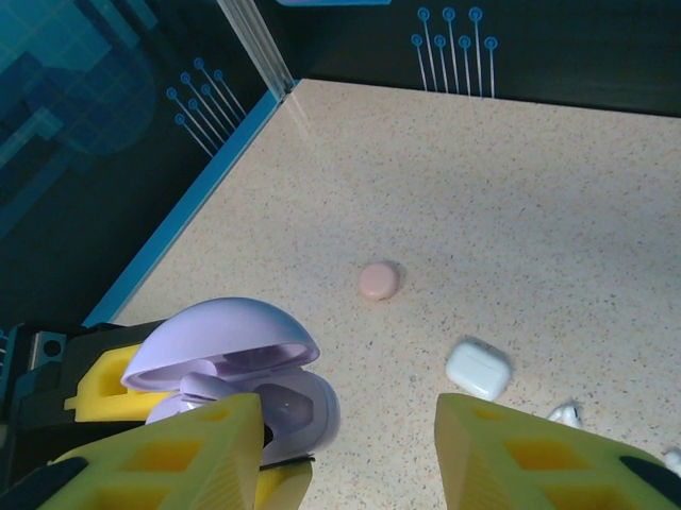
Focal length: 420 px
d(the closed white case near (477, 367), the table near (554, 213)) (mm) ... 213
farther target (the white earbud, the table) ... table
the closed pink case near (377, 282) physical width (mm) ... 50
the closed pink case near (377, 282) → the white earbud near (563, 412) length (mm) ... 231
